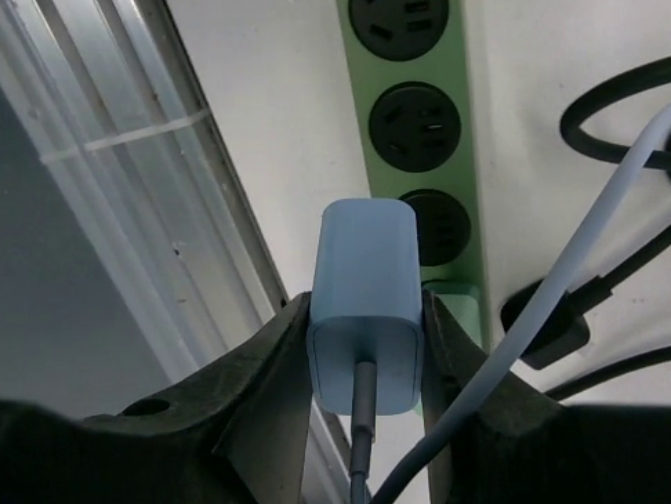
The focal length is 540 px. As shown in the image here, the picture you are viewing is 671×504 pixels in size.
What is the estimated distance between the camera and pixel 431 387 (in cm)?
8.3

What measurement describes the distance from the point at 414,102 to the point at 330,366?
140 millimetres

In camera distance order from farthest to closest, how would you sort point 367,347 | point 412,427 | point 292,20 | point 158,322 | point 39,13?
point 158,322
point 39,13
point 292,20
point 367,347
point 412,427

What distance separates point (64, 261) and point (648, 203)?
12.39 inches

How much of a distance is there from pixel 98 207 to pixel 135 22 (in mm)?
104

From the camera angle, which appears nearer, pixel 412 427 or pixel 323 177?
pixel 412 427

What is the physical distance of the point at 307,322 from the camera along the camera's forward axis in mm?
127

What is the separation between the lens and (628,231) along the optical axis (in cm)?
24.3

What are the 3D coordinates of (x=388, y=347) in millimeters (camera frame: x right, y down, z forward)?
(10, 18, 102)

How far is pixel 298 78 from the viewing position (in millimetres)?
245

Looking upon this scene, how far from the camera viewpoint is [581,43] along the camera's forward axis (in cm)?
20.9

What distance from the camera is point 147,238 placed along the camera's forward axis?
1.006 feet

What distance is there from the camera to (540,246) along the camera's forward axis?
0.257m

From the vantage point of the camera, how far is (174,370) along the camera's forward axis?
0.352 meters

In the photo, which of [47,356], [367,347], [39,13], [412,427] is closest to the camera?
[412,427]

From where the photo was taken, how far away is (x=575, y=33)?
8.18 inches

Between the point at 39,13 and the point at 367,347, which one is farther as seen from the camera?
the point at 39,13

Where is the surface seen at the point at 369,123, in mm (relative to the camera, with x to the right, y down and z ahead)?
(14, -51, 216)

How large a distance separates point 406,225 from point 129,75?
18.3 cm

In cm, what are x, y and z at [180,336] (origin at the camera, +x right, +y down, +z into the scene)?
(-9.2, 5.0, 33.7)

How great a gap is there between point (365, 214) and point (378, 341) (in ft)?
0.153

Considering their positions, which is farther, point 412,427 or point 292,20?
point 292,20
